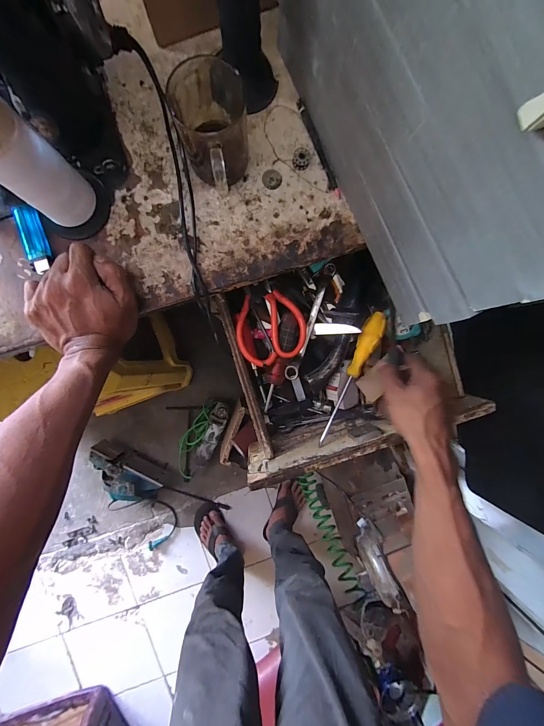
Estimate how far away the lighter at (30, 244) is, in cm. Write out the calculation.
Edge pixels: (21, 204), (44, 273)
Physical size ~ 8.5 cm
Apparent size = sqrt((44 - 21)**2 + (273 - 204)**2) = 73 px
Focal length ~ 280 px
Depth = focal length * physical size / apparent size = 280 * 8.5 / 73 = 32.6 cm
